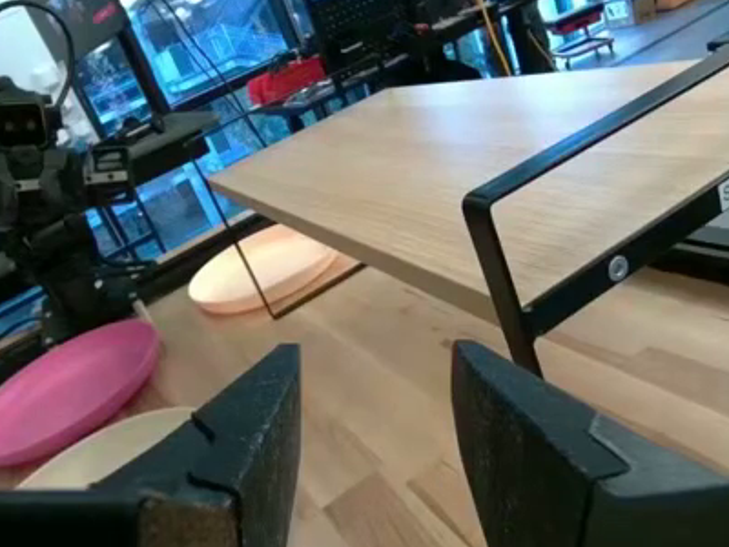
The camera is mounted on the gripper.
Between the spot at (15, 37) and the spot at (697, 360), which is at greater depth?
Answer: The spot at (15, 37) is the more distant one.
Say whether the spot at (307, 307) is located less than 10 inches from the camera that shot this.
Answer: no
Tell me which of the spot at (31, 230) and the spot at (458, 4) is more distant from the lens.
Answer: That would be the spot at (458, 4).
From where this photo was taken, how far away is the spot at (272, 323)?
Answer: Maybe 21.9 inches.
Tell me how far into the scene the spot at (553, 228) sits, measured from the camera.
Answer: Depth: 8.0 inches.
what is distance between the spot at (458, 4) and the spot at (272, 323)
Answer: That's roughly 115.1 inches.
